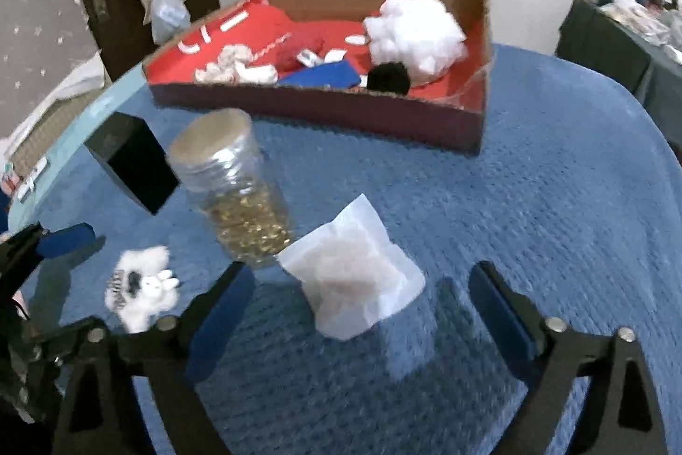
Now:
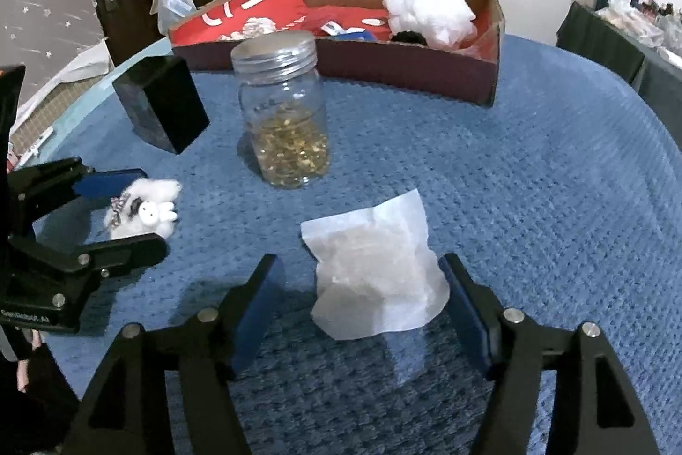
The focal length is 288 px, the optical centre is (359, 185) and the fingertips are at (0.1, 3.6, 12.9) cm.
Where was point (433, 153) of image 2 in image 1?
[402, 225]
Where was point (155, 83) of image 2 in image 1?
[118, 154]
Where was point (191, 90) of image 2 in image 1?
[158, 154]
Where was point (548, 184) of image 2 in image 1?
[531, 259]
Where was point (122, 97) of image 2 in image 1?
[93, 155]
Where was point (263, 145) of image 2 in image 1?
[222, 228]
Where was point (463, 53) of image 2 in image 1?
[443, 103]
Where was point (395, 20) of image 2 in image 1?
[375, 46]
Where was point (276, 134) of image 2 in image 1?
[233, 216]
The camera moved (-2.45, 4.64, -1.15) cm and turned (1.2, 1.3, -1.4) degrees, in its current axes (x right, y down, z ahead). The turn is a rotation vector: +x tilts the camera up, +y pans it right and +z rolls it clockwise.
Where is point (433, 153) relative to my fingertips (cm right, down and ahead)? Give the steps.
In image 1: (402, 225)
Lens distortion: small
Without the rotation = (402, 225) rotated by (-1.2, -1.3, 1.4) degrees = (394, 232)
Disparity in y = 232 − 153 = 79 px
Pixels from centre = 232 − 185 = 47 px
Depth = (focal length × move down − pixels from centre × move ahead) / disparity = (288 × 4.64 − 47 × (-1.15)) / 79 = (1336.32 − (-54.05)) / 79 = 1390.37 / 79 = 17.6 cm
Right of the camera = (x − centre x) × depth / focal length = (433 − 359) × 17.6 / 288 = 4.5 cm
Down from the camera = (y − centre y) × depth / focal length = (153 − 185) × 17.6 / 288 = -2.0 cm
From the fingertips = (right, down, depth) − fingertips = (4.5, -2.0, 17.6) − (0.1, 3.6, 12.9) = (4.4, -5.6, 4.7) cm
Would closing now pinch that exact spot? no
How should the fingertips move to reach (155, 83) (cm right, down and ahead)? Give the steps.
In image 1: (118, 154)
Lens distortion: too large to triangulate
Depth ≈ 14.6 cm
Right of the camera ≈ -13.6 cm
Down from the camera ≈ -6.7 cm
From the fingertips = (right, down, depth) − fingertips = (-13.6, -6.7, 14.6) − (0.1, 3.6, 12.9) = (-13.7, -10.3, 1.7) cm
Would closing now pinch that exact spot? no
